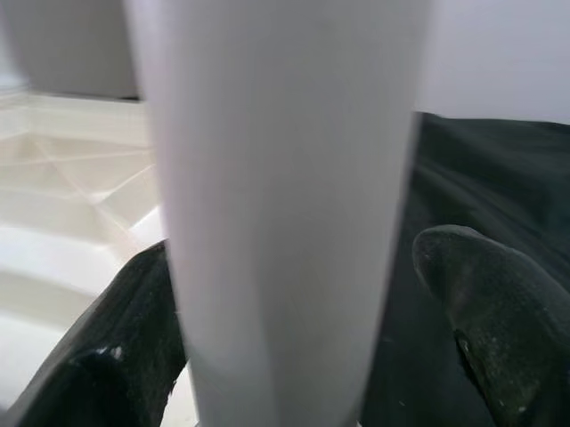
How far away from the viewer does the point at (223, 277) sit (centimeters)? Digits only.
6.3

depth of the point at (186, 358)
Use centimeters. Digits only.
7.0

Please compute the straight-line distance between the point at (175, 307) and the point at (274, 355). Use centimeters. Digits only.
2.0

Tell me the distance between the camera and the point at (469, 326). Use centimeters. Digits only.
7.3

distance from camera to the point at (274, 355) (centimeters)? Digits only.
6.4

From the camera, how far is the point at (232, 357) (centimeters)? Digits only.
6.5

How far from the point at (186, 358) is the point at (223, 277) (centimeters)? Digits only.
2.1

